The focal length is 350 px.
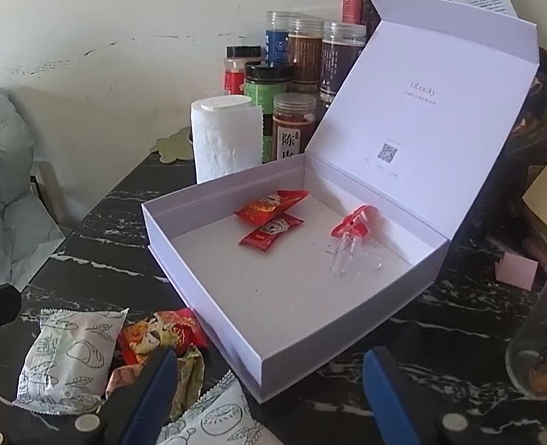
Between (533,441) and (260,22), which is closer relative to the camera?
(533,441)

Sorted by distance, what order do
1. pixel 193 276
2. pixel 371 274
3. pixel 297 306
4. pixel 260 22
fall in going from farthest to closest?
pixel 260 22 → pixel 371 274 → pixel 297 306 → pixel 193 276

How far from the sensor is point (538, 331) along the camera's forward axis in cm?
20.8

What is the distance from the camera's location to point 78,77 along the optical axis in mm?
655

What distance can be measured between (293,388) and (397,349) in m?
0.099

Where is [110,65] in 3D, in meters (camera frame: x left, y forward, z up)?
(0.340, 0.632, 0.341)

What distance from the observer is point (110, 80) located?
652 millimetres

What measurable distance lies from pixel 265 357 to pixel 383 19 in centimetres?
44.4

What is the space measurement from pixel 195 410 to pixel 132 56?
0.670 metres

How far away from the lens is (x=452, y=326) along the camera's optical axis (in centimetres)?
29.5

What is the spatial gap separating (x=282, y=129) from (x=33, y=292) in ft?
1.219

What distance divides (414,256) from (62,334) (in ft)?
1.125

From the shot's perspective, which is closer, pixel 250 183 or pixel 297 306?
pixel 297 306

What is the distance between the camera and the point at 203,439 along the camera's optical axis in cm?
16.7

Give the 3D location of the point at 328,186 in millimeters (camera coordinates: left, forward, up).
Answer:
(-68, 433, 45)

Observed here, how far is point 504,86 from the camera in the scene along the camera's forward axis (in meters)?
0.289

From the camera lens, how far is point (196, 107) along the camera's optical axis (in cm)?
39.5

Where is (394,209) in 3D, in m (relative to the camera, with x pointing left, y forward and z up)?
(-0.129, 0.359, 0.016)

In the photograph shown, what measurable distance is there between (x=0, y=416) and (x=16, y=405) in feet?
0.100

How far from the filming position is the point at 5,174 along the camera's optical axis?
2.177 ft

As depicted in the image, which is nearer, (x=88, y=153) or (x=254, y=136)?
(x=254, y=136)

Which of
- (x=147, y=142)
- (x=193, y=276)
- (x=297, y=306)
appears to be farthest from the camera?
(x=147, y=142)

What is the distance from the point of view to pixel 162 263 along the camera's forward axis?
1.152 ft
